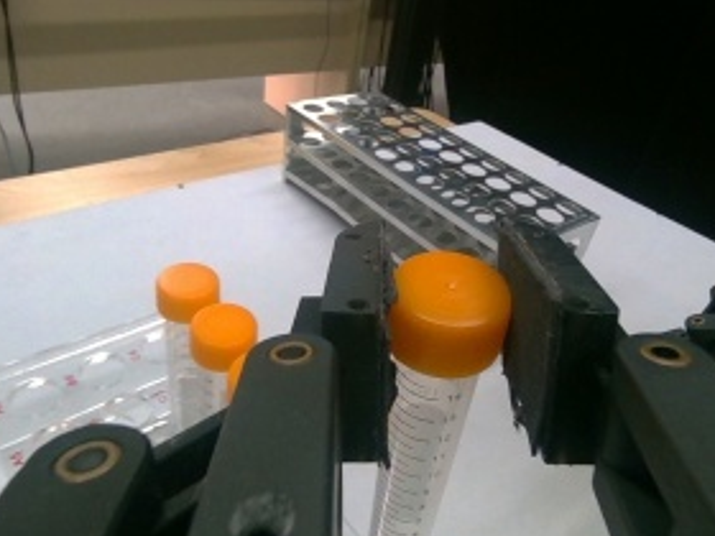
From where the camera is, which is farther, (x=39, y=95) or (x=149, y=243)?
(x=39, y=95)

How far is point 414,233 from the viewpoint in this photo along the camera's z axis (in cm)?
38.7

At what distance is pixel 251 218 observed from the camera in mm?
449

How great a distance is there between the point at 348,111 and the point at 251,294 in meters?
0.189

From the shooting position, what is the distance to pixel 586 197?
0.562 m

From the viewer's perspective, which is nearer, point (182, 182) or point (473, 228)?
point (473, 228)

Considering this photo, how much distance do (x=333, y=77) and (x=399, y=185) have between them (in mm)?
1659

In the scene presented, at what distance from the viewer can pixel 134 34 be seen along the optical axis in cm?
149.8

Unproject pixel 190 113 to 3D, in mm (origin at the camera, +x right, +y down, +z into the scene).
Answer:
(-685, -636, 2305)

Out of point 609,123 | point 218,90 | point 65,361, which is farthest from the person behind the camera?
point 218,90

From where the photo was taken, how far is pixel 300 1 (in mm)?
1678

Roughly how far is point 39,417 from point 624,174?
126.5cm

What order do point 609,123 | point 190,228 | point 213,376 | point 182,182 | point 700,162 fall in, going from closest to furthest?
point 213,376 < point 190,228 < point 182,182 < point 700,162 < point 609,123

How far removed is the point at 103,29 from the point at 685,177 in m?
1.441

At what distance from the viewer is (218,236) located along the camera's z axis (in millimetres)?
424

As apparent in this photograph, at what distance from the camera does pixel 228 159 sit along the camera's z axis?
56.8 centimetres

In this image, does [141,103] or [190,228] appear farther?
[141,103]

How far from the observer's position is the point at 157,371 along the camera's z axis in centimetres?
22.3

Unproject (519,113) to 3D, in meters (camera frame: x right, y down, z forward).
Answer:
(0.424, -0.404, 1.423)

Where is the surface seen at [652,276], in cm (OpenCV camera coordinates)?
(25.1, 0.8, 45.8)

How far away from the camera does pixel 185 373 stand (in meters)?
0.205

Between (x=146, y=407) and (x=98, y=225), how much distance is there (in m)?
0.249

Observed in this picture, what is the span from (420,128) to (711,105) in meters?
0.861
